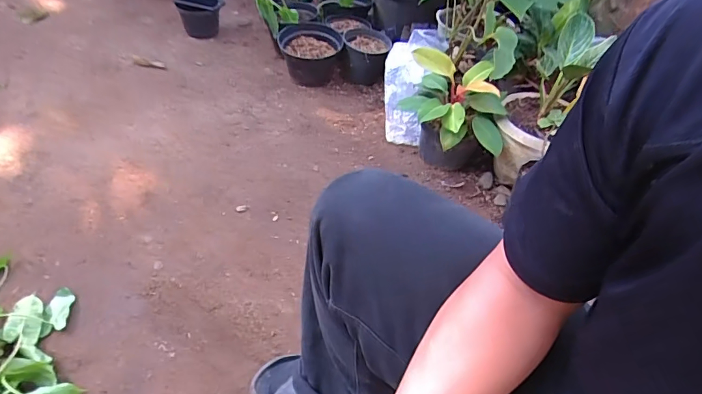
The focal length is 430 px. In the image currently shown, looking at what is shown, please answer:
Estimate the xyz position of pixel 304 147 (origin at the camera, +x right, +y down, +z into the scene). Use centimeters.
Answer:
(-11.5, -12.3, 106.6)

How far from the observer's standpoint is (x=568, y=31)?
873mm

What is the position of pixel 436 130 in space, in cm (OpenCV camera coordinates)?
(19.0, -14.8, 96.0)

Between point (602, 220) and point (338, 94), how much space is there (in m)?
0.987

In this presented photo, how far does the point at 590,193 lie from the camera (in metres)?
0.264

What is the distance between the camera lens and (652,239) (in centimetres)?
22.6

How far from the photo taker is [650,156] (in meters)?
0.217

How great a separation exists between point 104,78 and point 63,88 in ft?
0.352

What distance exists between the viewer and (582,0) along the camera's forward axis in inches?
38.02

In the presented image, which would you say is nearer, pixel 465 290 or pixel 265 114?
pixel 465 290

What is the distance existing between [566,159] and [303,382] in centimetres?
43.5

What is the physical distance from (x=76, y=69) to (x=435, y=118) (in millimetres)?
1059

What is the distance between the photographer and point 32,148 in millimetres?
1014

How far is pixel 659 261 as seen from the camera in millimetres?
222

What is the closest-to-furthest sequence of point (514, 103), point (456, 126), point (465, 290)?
point (465, 290) < point (456, 126) < point (514, 103)

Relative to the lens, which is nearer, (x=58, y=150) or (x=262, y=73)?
(x=58, y=150)

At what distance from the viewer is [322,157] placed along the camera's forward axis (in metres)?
1.047

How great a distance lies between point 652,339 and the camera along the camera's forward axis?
227 mm

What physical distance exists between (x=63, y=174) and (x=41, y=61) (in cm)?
53.7

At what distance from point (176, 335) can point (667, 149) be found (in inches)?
28.98

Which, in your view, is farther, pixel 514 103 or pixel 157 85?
pixel 157 85

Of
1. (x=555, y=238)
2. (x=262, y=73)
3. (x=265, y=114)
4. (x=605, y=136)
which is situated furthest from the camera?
(x=262, y=73)

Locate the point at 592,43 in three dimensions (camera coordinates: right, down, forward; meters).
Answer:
(0.489, -0.311, 0.873)
